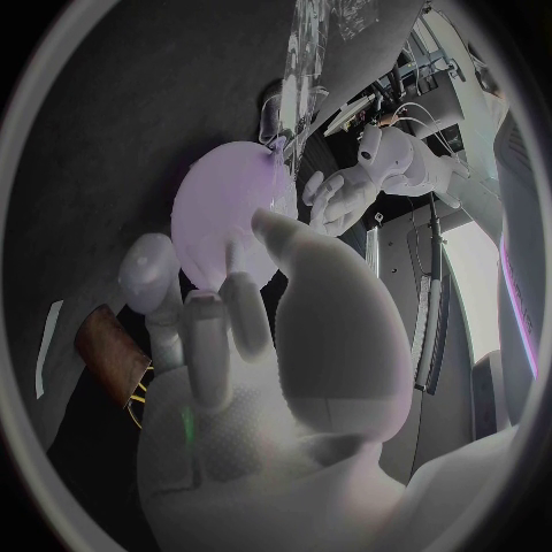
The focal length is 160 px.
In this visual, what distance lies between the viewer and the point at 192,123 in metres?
0.100

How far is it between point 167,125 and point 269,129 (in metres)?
0.164

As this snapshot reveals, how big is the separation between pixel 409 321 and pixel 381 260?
100.7cm

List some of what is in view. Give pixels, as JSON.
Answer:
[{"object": "pale balloon", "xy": [224, 220]}]

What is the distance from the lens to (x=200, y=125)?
110 mm

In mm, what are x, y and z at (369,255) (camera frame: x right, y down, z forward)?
(1612, -261, 2262)

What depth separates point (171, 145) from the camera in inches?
3.95

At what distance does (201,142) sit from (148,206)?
80mm

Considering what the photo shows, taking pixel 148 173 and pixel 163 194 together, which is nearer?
pixel 148 173

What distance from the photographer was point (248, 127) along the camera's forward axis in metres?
0.174

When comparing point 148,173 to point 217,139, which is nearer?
point 148,173

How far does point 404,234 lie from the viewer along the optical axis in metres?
1.876

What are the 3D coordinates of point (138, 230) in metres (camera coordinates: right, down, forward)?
(-0.161, -0.043, 0.143)

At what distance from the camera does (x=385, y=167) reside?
0.657 ft

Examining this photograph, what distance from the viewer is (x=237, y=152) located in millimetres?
126

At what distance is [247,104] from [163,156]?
0.101 m

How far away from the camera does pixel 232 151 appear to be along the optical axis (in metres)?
0.125
